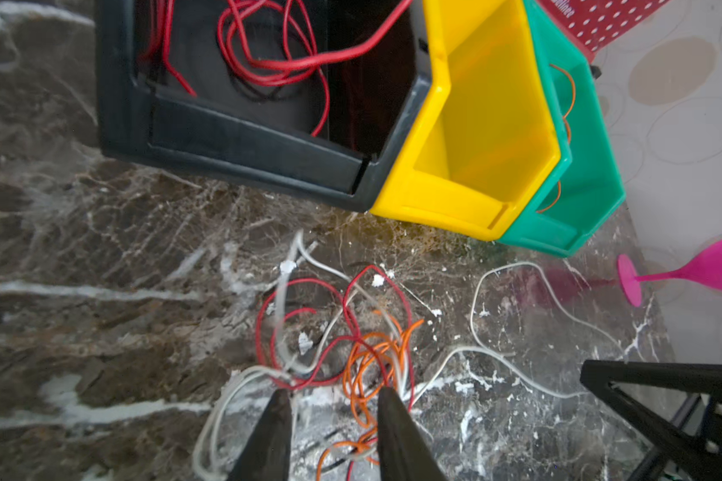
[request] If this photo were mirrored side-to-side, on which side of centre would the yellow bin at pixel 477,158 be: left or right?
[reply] left
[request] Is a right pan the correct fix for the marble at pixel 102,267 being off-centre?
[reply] no
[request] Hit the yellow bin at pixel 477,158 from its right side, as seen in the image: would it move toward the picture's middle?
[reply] yes
